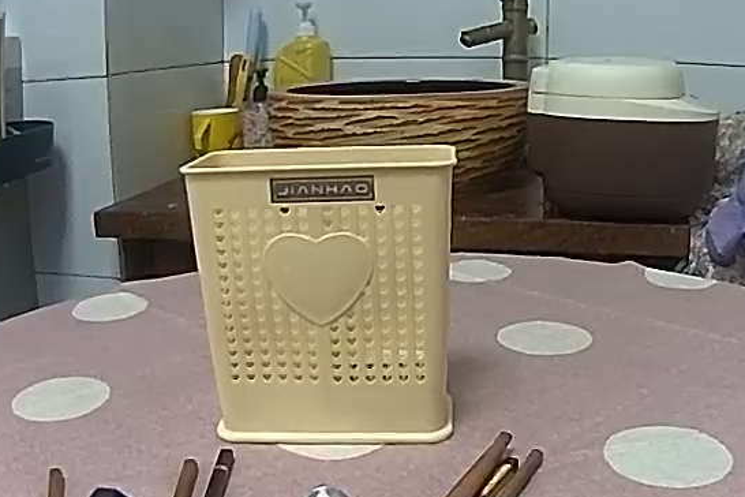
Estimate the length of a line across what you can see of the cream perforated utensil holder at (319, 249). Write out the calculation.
Real size ≈ 13.0 cm
Edges: (202, 293), (445, 293)
Size in pixels = 445 − 202 = 243 px
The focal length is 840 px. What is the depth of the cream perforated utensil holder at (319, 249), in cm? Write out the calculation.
Depth = focal length × real size / size in pixels = 840 × 13.0 / 243 = 44.9 cm
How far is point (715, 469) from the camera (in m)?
0.420
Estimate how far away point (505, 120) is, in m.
1.104
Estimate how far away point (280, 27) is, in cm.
145.6
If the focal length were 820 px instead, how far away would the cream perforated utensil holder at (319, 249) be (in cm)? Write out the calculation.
Depth = focal length × real size / size in pixels = 820 × 13.0 / 243 = 43.9 cm
